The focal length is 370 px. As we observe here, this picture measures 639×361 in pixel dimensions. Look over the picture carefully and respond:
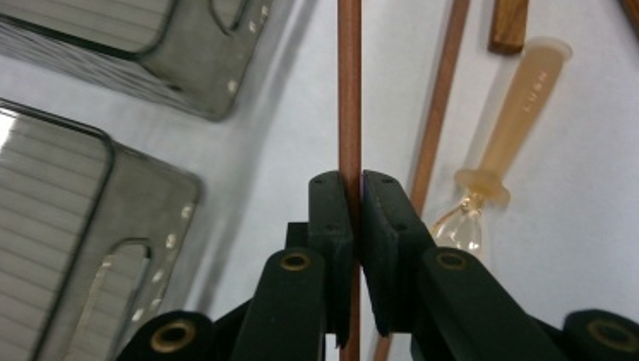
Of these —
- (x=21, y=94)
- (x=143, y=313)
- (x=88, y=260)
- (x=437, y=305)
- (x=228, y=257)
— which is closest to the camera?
(x=437, y=305)

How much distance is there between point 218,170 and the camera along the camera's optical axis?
198 millimetres

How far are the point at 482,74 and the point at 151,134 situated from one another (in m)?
0.180

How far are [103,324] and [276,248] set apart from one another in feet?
0.260

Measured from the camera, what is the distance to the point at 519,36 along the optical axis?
17.9cm

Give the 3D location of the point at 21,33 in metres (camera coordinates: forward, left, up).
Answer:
(0.145, 0.117, 0.058)

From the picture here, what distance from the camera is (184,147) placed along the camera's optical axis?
0.202 metres

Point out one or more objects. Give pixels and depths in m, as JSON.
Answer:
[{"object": "held chopstick", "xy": [350, 74], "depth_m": 0.092}]

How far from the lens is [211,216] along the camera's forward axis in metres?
0.195

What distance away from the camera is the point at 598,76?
7.14 inches

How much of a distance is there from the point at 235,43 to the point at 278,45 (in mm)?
33

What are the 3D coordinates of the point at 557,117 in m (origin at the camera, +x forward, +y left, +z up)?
(0.181, -0.117, 0.031)

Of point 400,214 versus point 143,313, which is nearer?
point 400,214

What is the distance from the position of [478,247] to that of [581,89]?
9.4 centimetres

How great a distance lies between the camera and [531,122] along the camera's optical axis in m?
0.170

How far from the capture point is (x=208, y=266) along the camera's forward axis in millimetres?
191

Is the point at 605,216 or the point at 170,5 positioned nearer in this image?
the point at 170,5

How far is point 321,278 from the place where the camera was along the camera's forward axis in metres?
0.066
